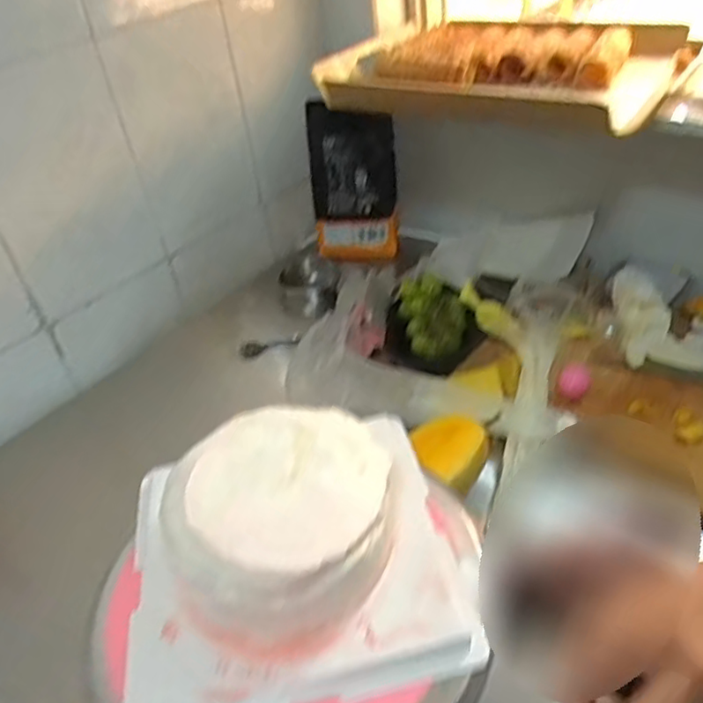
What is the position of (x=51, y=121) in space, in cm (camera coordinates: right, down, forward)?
(-35.7, -27.4, 75.1)

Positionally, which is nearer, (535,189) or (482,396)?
(482,396)

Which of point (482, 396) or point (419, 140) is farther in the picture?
point (419, 140)

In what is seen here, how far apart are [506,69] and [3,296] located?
2.187 feet

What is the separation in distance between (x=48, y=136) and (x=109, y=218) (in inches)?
4.79

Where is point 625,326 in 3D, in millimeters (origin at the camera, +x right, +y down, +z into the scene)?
(337, -31, 774)

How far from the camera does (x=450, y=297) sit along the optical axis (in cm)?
85.3

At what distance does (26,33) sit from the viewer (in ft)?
2.296

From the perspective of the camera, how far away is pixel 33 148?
0.745 m

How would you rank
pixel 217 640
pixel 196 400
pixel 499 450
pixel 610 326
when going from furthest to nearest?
1. pixel 196 400
2. pixel 610 326
3. pixel 499 450
4. pixel 217 640

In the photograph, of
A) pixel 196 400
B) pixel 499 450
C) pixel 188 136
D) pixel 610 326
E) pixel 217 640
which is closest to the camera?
pixel 217 640

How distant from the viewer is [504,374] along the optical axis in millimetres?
753

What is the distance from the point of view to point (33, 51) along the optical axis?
71.0 cm

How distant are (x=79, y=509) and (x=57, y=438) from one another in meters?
0.104

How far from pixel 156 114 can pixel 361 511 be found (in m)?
0.667

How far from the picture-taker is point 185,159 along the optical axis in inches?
34.97

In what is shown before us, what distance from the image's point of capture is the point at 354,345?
2.620ft

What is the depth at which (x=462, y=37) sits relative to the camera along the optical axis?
0.901 meters

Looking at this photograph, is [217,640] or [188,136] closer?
[217,640]

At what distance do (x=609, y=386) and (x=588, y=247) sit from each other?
0.304 metres

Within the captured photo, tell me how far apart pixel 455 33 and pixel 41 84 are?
1.835 feet

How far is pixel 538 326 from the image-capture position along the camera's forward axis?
76.4 cm

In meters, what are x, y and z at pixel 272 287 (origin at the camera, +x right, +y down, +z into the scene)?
(-0.131, -0.106, 1.046)
